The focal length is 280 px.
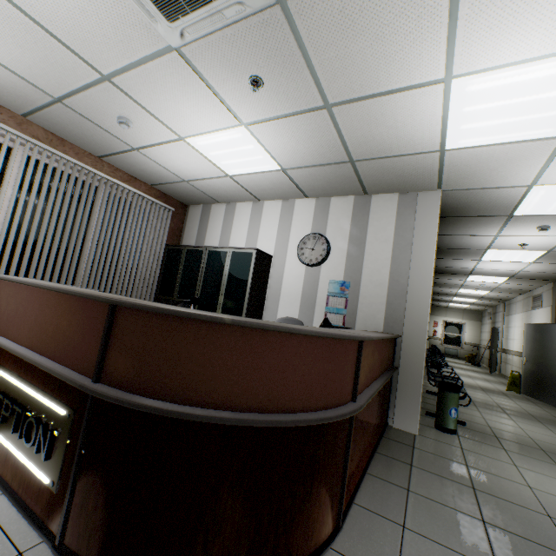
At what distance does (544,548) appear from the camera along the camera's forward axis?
1.85m

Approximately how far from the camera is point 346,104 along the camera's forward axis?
2.64m

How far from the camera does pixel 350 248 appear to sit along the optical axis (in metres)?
4.40

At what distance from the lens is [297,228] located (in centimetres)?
492

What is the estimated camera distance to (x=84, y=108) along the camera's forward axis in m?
3.35

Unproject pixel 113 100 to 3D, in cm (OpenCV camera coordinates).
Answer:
(-185, -199, 312)

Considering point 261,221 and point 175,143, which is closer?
point 175,143

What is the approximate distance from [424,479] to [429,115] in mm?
3326

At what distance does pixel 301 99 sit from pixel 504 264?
23.2 feet

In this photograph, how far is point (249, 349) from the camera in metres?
1.33

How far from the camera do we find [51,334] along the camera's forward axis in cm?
167

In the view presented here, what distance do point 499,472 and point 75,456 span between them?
3780 millimetres

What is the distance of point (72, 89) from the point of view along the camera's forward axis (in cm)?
305

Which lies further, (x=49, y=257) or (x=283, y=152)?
(x=49, y=257)

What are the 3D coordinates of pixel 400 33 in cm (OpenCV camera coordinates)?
(85, -170, 193)

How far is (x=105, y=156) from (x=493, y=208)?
20.2ft

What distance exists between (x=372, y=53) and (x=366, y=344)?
219cm

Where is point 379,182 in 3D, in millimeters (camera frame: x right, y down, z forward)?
(1448, -1361, 3979)

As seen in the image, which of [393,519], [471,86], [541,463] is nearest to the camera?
[393,519]

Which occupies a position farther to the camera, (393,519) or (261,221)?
(261,221)

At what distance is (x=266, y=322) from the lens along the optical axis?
139 centimetres

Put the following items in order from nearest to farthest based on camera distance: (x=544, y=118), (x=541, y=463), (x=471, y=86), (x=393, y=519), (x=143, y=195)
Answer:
(x=393, y=519) → (x=471, y=86) → (x=544, y=118) → (x=541, y=463) → (x=143, y=195)

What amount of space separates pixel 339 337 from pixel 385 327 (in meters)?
2.80
